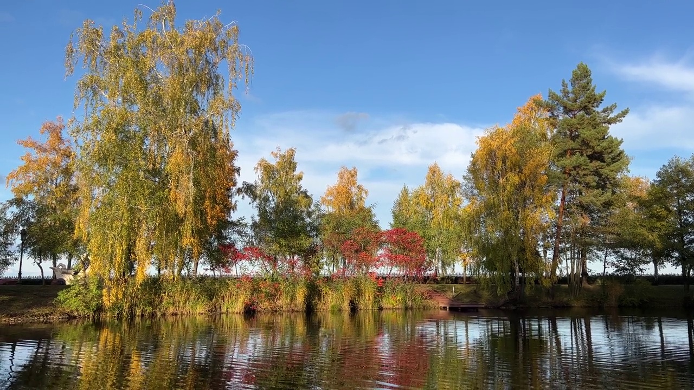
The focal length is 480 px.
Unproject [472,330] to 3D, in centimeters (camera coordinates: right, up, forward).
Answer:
(558, -601, 2125)

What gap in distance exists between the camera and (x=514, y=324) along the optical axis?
77.6ft

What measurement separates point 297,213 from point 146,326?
55.1ft

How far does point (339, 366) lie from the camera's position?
40.0 feet

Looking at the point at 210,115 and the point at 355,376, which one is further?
the point at 210,115

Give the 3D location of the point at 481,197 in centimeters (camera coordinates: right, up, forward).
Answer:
(994, -18, 3528)

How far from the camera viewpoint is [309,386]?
999 cm

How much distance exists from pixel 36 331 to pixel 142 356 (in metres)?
8.78

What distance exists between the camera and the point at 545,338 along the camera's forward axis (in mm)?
18328

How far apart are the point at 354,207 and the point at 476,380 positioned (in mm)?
41298

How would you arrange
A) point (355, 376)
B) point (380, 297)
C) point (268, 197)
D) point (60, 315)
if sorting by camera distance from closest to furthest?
point (355, 376) < point (60, 315) < point (380, 297) < point (268, 197)

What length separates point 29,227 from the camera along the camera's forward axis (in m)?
35.6

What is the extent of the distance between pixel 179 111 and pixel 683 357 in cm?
2259

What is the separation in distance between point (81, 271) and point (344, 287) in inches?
616

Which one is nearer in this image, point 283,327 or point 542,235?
point 283,327

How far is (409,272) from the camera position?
34594mm

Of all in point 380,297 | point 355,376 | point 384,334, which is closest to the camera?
point 355,376

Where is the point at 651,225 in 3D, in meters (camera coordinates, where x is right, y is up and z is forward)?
(23.01, -2.27, 36.09)

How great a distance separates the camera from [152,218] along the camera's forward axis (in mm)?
22797

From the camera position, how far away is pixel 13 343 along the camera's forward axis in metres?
15.6

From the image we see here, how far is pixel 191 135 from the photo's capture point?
24.0 metres

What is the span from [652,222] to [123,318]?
36732mm
